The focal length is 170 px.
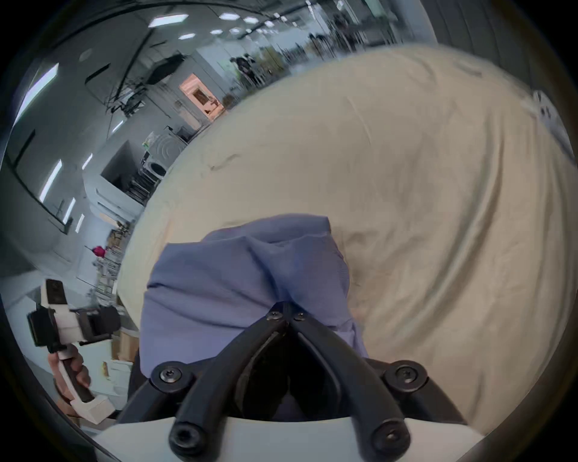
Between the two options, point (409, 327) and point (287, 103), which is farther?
point (287, 103)

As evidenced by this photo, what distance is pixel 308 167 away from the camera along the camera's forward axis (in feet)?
0.556

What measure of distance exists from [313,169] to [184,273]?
0.505ft

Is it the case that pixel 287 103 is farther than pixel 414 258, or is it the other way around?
pixel 287 103

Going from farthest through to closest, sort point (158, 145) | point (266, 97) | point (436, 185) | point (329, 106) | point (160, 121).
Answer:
point (160, 121)
point (158, 145)
point (266, 97)
point (329, 106)
point (436, 185)

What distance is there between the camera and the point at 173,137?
2.104 m

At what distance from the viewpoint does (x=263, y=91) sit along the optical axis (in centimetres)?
50.4

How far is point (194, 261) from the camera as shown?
0.402 ft

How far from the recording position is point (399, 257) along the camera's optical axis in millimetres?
91

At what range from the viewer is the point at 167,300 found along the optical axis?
11.8cm

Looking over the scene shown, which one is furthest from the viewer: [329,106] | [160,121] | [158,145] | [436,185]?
[160,121]

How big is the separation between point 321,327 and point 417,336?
0.056 metres

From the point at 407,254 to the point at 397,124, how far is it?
0.498ft

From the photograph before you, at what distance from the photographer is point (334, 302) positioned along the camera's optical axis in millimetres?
91

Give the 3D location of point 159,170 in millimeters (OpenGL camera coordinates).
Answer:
(-2147, 995, -2181)

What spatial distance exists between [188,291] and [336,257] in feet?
0.385

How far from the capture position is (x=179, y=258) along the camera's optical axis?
125 millimetres

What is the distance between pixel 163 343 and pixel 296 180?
0.202m

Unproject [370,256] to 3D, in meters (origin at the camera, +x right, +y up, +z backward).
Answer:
(0.052, -0.016, -0.101)

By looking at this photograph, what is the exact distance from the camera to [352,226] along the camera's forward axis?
11.7 centimetres

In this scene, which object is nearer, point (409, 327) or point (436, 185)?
point (409, 327)

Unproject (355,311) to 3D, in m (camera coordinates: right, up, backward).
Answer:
(0.039, -0.047, -0.089)
